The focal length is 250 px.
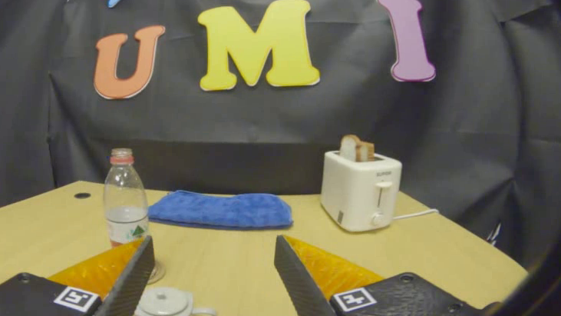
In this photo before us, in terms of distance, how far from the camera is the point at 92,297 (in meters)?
0.056

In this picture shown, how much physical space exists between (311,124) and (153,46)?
62.3 centimetres

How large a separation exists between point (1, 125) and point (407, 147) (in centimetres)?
144.3

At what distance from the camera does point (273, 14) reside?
2.197 feet

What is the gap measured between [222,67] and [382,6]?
557mm

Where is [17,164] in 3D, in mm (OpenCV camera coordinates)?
(-982, 46, 568)

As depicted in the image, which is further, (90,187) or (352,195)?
(90,187)

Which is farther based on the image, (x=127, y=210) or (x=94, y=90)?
(x=94, y=90)

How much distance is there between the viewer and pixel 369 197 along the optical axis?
501mm

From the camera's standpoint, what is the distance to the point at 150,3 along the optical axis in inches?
27.42

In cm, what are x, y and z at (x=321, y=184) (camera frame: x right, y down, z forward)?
(13.0, 9.3, 78.2)

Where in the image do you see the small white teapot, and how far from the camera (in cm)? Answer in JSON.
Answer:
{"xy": [171, 313], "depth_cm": 18.0}

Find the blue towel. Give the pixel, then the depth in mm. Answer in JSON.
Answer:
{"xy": [221, 209], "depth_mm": 592}

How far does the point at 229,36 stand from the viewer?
2.300 feet

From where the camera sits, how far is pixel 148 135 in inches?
30.62

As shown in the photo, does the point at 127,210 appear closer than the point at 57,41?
Yes

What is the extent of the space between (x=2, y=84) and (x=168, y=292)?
108.8 centimetres

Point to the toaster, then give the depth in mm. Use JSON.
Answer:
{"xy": [360, 190], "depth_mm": 502}

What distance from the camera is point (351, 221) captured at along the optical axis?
0.522 m

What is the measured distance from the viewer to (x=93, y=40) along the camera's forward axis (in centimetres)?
70.7
